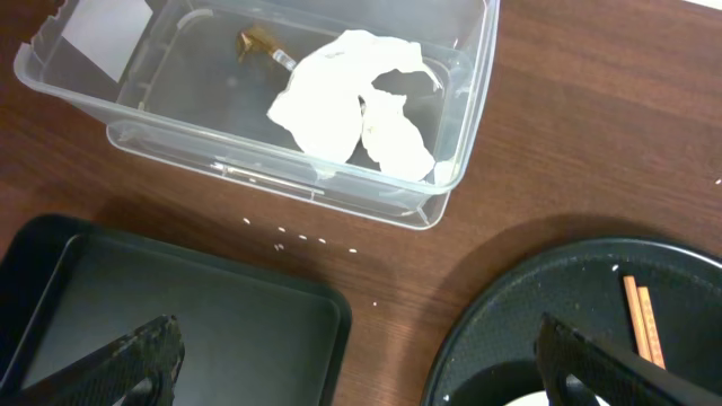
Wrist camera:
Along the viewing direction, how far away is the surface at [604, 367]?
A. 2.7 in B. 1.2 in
A
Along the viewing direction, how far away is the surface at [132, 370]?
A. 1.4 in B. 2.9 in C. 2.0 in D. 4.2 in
B
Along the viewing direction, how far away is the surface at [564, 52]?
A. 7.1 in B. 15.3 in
B
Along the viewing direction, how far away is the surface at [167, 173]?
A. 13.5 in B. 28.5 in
A
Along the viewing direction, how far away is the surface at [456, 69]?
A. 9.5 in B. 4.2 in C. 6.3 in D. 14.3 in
D
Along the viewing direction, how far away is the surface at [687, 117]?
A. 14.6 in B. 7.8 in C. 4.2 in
A
